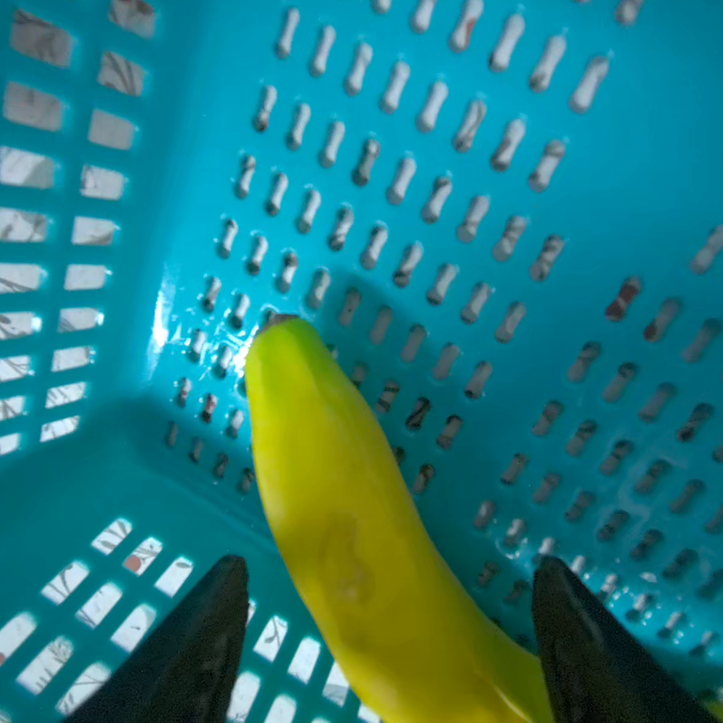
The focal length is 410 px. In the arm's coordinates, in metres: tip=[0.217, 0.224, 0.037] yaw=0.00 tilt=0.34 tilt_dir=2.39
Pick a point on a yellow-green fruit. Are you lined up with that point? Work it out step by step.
Yellow-green fruit: pixel (429, 660)
Spot straight below the gripper: (387, 581)
Error right in the picture ≈ 0.012 m
Error up in the picture ≈ -0.008 m
Picture right, in the arm's axes = (cos(yaw), sin(yaw)) = (cos(0.00), sin(0.00)) = (1.000, 0.000)
Picture up, in the arm's axes = (-sin(yaw), cos(yaw)) = (0.000, 1.000)
Move = error right * picture right + error up * picture up = 0.012 * (1.000, 0.000) + (-0.008) * (0.000, 1.000) = (0.012, -0.008) m
New position = tip + move = (0.217, 0.224) + (0.012, -0.008) = (0.229, 0.216) m
Length of the move = sqrt(0.012^2 + (-0.008)^2) = 0.014 m
Lined up (within 0.02 m)? 0.014 < 0.02, so yes
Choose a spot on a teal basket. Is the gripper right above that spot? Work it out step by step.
Teal basket: pixel (612, 222)
Spot straight below the gripper: (387, 581)
Error right in the picture ≈ 0.043 m
Error up in the picture ≈ 0.075 m
Picture right, in the arm's axes = (cos(yaw), sin(yaw)) = (cos(0.00), sin(0.00)) = (1.000, 0.000)
Picture up, in the arm's axes = (-sin(yaw), cos(yaw)) = (0.000, 1.000)
Move = error right * picture right + error up * picture up = 0.043 * (1.000, 0.000) + 0.075 * (0.000, 1.000) = (0.043, 0.075) m
New position = tip + move = (0.217, 0.224) + (0.043, 0.075) = (0.260, 0.299) m
Length of the move = sqrt(0.043^2 + 0.075^2) = 0.086 m
Lined up (within 0.02 m)? 0.086 >= 0.02, so no
